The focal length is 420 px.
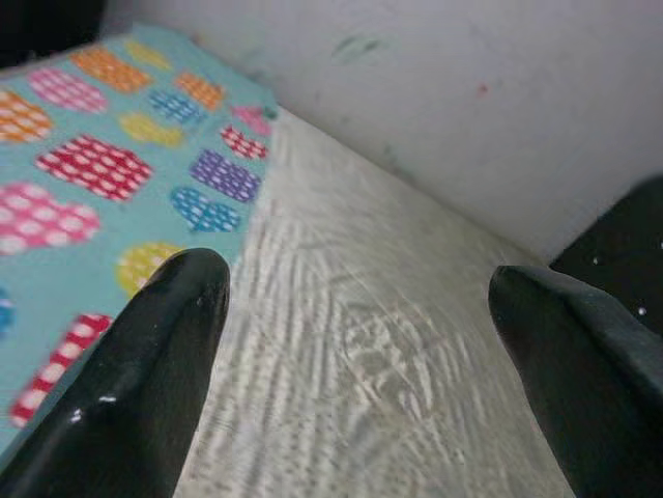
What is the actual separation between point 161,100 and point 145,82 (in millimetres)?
63

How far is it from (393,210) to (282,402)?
0.798m

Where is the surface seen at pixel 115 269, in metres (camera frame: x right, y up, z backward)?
(-0.288, -0.026, -0.535)

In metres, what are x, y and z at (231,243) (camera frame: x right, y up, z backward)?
(-0.181, 0.009, -0.702)

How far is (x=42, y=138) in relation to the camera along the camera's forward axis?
636 millimetres

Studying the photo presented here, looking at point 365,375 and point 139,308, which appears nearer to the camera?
point 139,308

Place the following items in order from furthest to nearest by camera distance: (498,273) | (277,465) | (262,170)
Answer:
(262,170) → (277,465) → (498,273)

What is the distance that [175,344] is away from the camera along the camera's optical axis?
6.7 centimetres

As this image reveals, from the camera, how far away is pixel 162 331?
65 millimetres

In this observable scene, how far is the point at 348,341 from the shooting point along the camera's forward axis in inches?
26.95

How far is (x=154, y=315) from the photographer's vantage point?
6.8 centimetres

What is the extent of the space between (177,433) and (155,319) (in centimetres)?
2.1

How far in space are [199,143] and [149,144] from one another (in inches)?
4.78

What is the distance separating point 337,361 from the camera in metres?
0.635

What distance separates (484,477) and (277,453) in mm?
340

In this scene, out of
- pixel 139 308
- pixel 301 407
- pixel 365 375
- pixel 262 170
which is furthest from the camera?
pixel 262 170

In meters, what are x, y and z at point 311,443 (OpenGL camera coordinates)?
(-0.035, -0.235, -0.507)

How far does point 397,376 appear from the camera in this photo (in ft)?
2.251

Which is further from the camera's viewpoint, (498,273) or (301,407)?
(301,407)

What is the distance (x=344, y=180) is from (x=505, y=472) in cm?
79.7

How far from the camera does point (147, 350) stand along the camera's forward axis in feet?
0.202

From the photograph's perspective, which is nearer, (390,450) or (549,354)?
(549,354)

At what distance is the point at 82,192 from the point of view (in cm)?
60.1
